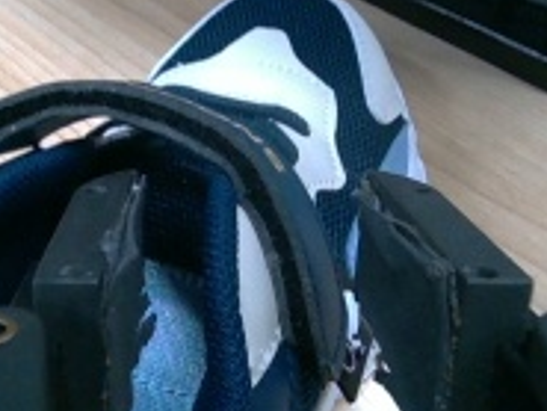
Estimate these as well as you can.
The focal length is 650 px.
[request] Work out how far the surface at (421, 232) is from the camera's viewpoint. A rough figure will do.
[reply] About 85 mm.
[request] The surface at (418, 365) — depth? A rough figure will do.
[reply] 82 mm or so.
[request] How far is the surface at (99, 28) from me, looking through this camera? A rough figure will do.
[reply] The camera is 271 mm from the surface at (99, 28).
[request] I'm trying to figure out if the surface at (113, 264) or the surface at (279, 119) is closer to the camera. Which?
[reply] That would be the surface at (113, 264).
